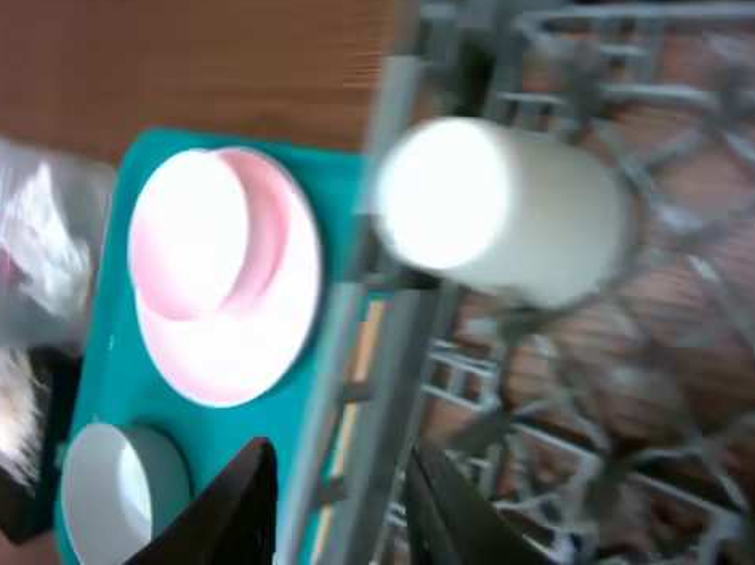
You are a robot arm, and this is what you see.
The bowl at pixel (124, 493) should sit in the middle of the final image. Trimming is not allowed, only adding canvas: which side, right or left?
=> left
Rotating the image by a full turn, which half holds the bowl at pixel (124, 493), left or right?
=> left
